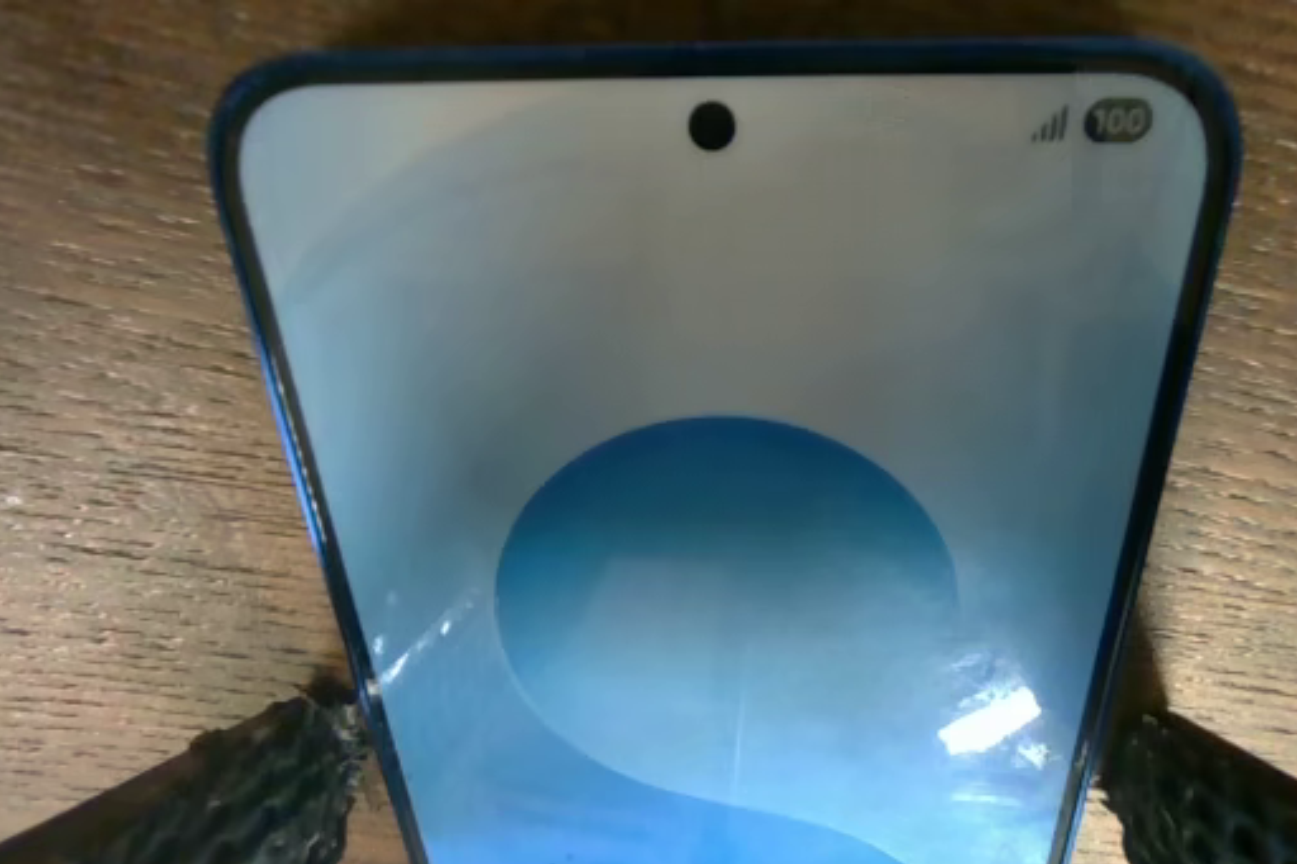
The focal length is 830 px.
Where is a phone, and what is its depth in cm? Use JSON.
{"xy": [728, 315], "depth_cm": 6.9}
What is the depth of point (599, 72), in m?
0.06
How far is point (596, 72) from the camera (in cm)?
6.2
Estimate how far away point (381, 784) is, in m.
0.10
